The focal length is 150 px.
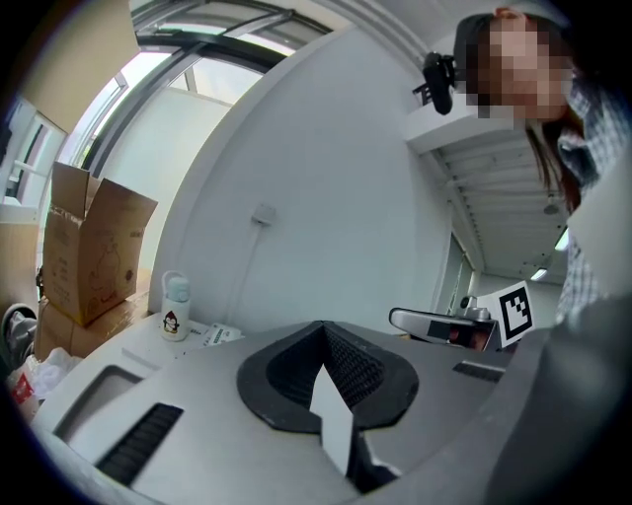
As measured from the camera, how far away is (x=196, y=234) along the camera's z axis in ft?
1.629

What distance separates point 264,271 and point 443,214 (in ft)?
6.518

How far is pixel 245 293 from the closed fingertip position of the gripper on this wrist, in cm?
59.9

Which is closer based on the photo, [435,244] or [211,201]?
[211,201]

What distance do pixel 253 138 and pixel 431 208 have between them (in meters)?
1.607

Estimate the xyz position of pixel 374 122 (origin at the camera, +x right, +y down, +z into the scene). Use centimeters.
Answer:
(42.1, -96.4, 85.8)

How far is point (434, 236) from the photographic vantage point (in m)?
1.328

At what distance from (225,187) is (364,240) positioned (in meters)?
0.769

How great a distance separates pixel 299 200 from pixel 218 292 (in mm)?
543

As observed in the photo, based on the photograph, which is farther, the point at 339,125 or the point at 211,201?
the point at 339,125

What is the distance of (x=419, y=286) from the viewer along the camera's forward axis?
1247mm

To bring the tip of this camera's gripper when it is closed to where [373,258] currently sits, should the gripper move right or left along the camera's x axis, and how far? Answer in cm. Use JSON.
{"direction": "right", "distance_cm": 34.9}

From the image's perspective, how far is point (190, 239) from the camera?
487 mm

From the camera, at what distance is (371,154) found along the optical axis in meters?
0.857

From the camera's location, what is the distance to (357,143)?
80.2 centimetres

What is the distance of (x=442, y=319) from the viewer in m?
0.143

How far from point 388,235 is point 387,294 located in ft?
1.417

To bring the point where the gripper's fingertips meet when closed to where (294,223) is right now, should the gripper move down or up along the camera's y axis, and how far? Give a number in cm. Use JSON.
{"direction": "up", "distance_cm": 18.9}

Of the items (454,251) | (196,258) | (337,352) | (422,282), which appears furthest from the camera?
(454,251)

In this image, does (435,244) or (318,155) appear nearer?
(318,155)

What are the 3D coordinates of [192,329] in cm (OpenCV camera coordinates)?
(-42.3, 26.1, 38.2)

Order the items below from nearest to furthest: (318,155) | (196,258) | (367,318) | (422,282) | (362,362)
(362,362)
(196,258)
(318,155)
(367,318)
(422,282)

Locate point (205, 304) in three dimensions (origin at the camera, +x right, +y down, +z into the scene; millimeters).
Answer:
(-470, 218, 525)

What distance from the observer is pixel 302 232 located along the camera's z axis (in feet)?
2.287

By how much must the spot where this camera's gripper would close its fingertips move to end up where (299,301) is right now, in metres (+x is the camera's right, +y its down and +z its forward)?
(-0.097, 0.187, 0.603)

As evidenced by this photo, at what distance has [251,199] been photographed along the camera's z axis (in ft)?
1.910

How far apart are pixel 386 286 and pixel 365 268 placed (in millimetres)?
267
